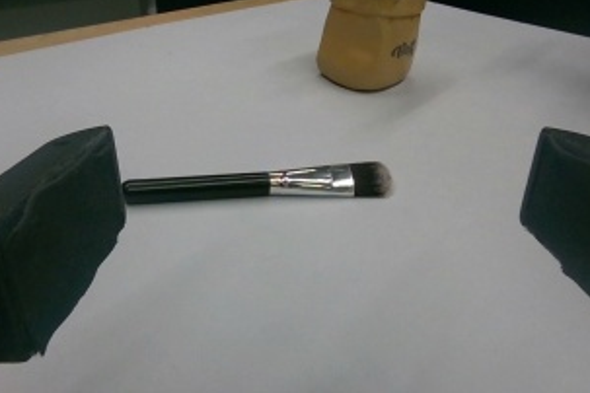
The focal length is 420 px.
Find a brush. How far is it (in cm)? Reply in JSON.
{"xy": [258, 185], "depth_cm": 21.9}
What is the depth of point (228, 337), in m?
0.159
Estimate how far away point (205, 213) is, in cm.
21.6
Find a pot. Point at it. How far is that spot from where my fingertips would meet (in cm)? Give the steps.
Where the fingertips would meet: at (330, 167), depth ~ 11.2 cm
Pot: at (367, 35), depth ~ 32.1 cm
Forward = object depth - fingertip depth = 32.1 - 11.2 = 20.9 cm
Right of the fingertips ~ 4.7 cm
Down from the fingertips ~ -9.6 cm
Distance = sqrt(forward**2 + right**2 + down**2) = sqrt(20.9**2 + 4.7**2 + (-9.6)**2) = 23.5 cm
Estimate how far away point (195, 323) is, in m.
0.163
